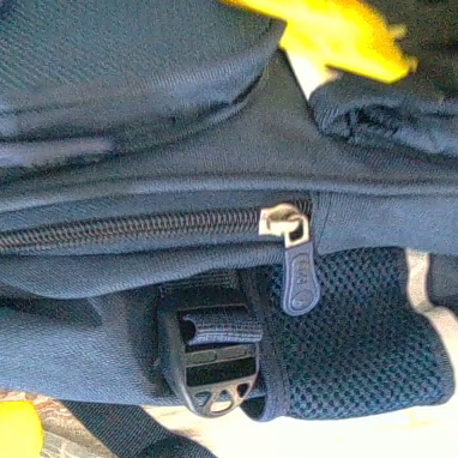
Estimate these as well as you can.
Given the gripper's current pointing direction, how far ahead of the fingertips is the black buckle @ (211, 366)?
1.9 inches

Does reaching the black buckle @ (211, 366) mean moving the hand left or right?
left

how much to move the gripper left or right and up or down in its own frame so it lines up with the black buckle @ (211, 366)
0.5 inches left, then 1.0 inches down

